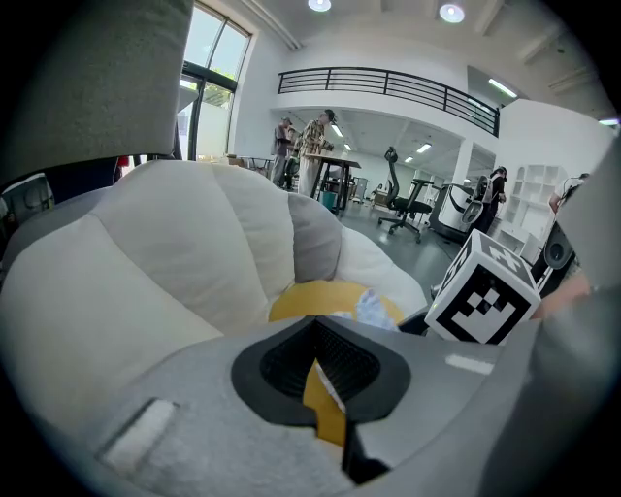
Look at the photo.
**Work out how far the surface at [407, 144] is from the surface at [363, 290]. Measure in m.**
5.837 metres

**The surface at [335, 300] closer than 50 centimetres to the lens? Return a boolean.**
true

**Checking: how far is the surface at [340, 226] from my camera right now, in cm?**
58.6 centimetres

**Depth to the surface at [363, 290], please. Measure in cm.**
39.2 centimetres

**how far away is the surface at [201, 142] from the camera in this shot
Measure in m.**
2.318 metres

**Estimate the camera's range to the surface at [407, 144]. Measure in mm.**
3859 millimetres

